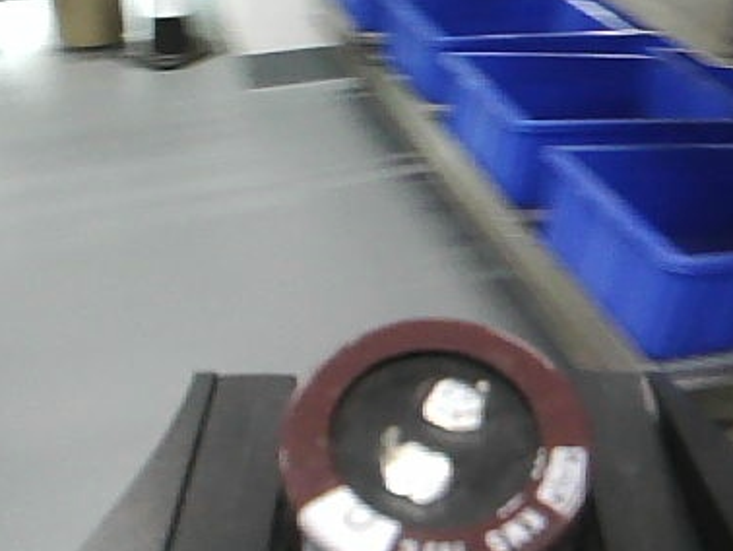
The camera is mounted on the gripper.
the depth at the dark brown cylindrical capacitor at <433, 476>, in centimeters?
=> Around 9.8 centimeters.
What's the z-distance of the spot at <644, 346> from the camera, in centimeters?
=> Roughly 126.4 centimeters.
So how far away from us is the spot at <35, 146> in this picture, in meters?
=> Estimated at 2.627 meters.
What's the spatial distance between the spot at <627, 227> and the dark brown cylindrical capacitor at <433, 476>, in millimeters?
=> Around 1199 millimeters.
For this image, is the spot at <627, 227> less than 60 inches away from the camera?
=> Yes
